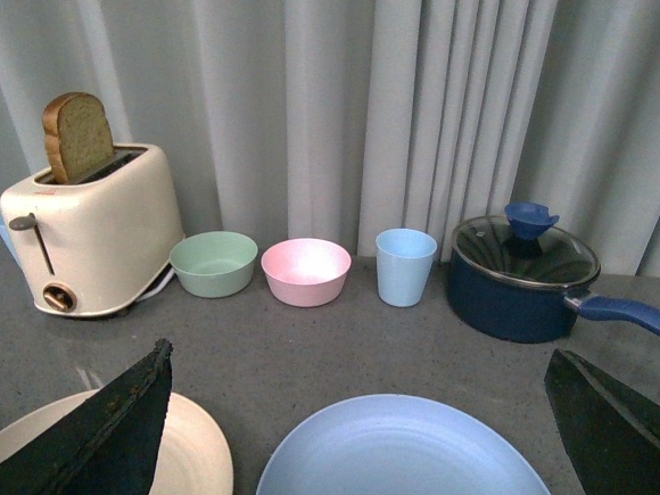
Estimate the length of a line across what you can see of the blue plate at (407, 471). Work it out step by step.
True size ≈ 20.7 cm
Opposite edges: (269, 460), (526, 460)
Size in the image = 526 - 269 = 257 px
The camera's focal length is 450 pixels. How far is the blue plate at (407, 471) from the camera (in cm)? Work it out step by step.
Distance = focal length × true size / size in the image = 450 × 20.7 / 257 = 36.2 cm
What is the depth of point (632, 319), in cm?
43.5
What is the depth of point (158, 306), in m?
0.577
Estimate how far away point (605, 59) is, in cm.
50.9
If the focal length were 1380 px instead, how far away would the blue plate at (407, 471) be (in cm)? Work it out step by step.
Distance = focal length × true size / size in the image = 1380 × 20.7 / 257 = 111.2 cm
